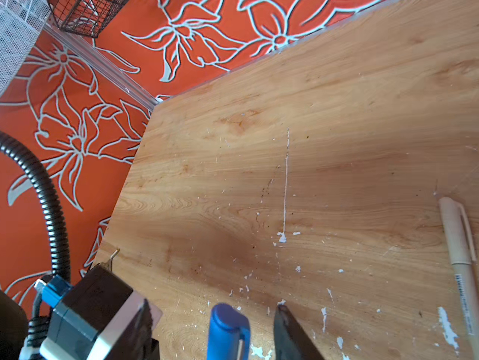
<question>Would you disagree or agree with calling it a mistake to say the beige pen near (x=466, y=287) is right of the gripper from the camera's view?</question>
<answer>Disagree</answer>
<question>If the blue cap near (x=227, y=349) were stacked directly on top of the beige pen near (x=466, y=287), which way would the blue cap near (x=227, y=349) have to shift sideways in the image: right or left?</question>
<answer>Right</answer>
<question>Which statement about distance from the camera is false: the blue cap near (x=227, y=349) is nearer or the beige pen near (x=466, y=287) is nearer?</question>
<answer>The beige pen is nearer</answer>
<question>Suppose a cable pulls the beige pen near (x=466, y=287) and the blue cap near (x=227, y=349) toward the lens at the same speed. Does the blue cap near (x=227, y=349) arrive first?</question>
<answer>Yes</answer>
